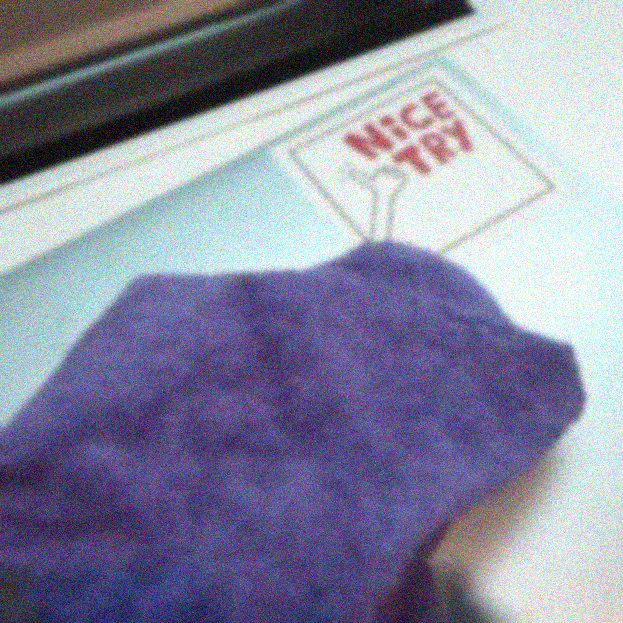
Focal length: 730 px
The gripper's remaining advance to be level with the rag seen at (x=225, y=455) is 8 cm.
